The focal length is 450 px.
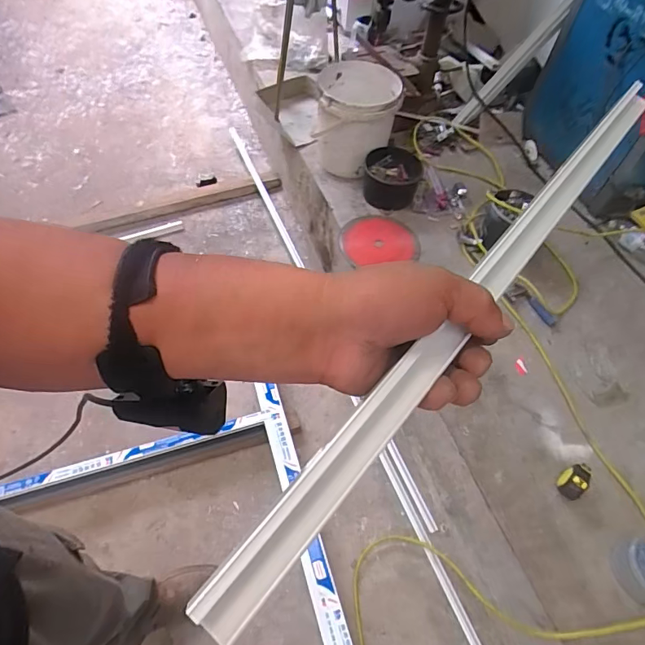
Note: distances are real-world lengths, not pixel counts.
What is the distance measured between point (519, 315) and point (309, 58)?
136.9 cm

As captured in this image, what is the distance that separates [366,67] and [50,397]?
1355 mm

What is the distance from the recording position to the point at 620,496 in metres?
0.895

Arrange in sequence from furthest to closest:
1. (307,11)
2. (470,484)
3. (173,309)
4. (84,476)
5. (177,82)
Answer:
(177,82) > (307,11) > (84,476) > (470,484) > (173,309)

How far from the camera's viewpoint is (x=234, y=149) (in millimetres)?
2031

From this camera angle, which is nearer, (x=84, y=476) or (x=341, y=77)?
(x=84, y=476)

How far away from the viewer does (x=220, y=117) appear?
2.309m

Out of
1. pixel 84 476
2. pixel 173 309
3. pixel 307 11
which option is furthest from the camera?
pixel 307 11

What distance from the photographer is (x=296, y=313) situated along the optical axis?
240 millimetres

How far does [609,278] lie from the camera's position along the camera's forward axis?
3.925 feet

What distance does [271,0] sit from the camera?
2.193 metres

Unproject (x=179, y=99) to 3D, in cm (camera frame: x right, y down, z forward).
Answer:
(-76.0, -118.4, 241.7)

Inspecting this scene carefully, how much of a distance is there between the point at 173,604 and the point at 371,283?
106.5 cm

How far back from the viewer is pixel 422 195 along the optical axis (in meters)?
1.362

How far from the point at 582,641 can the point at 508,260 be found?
0.804 m

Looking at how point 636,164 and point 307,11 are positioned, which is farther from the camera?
point 307,11

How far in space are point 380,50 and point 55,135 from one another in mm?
1564

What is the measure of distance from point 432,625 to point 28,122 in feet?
8.163

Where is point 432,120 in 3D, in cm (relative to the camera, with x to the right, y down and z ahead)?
(35.5, -65.3, 147.4)

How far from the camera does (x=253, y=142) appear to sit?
6.907 feet

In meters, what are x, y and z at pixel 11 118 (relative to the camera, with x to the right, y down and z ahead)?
(-1.418, -0.931, 2.074)

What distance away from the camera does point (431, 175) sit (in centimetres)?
140.6

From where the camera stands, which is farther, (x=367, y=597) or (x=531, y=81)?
(x=531, y=81)
